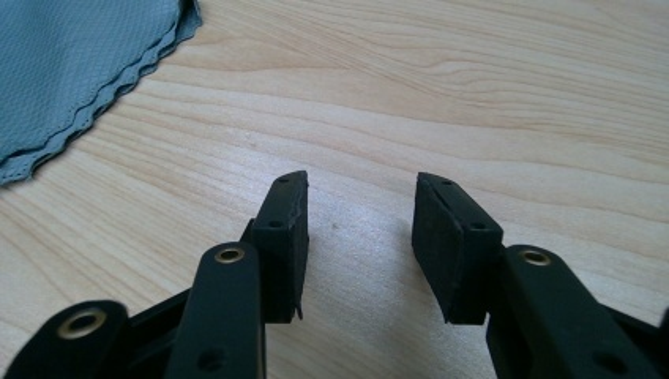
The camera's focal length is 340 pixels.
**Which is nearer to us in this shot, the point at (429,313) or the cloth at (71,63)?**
The point at (429,313).

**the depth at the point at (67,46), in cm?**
16.4 cm.

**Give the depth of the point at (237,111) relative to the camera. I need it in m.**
0.140 m.

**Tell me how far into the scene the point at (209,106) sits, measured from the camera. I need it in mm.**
142 mm.

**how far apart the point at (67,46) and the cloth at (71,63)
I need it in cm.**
1.5 cm.

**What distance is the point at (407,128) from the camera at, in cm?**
13.4 cm.

